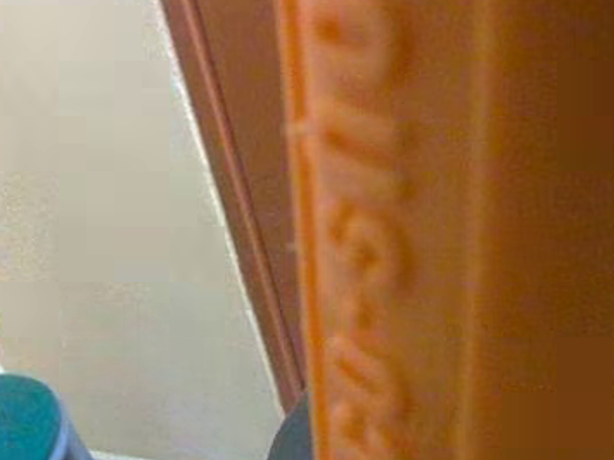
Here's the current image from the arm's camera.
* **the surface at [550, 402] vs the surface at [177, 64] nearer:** The surface at [550, 402]
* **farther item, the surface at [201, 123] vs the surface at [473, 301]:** The surface at [201, 123]
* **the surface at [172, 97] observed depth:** 78 centimetres
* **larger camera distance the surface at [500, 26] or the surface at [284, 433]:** The surface at [284, 433]
